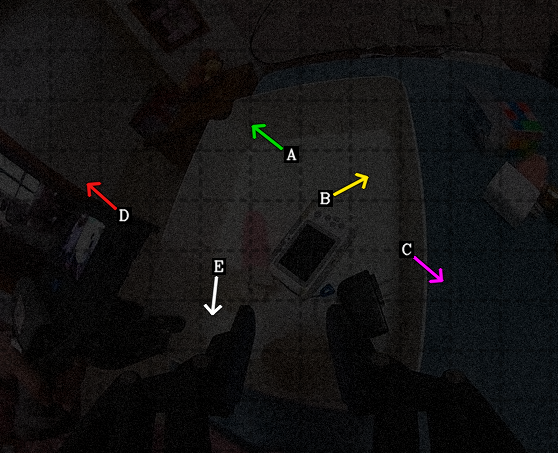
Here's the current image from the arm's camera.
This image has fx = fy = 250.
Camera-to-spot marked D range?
about 1698 mm
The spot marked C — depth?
about 206 mm
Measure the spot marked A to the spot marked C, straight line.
about 316 mm
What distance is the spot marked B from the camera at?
about 290 mm
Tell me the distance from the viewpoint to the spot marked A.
about 353 mm
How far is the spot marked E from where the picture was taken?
about 289 mm
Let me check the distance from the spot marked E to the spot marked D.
about 2147 mm
